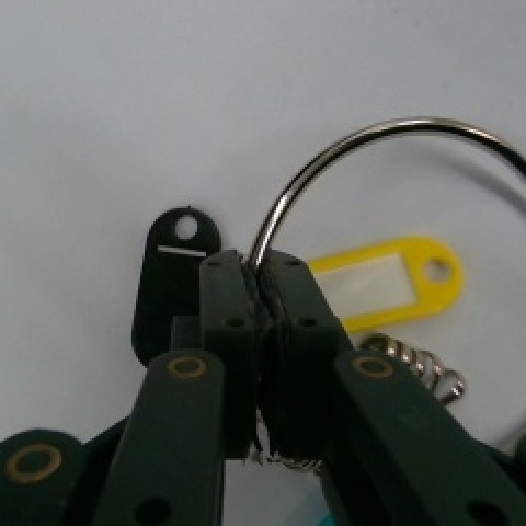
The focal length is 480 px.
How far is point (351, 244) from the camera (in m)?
0.130
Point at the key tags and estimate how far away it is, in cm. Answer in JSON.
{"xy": [386, 283], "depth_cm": 12.8}
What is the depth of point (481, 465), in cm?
5.1
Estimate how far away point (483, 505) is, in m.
0.046
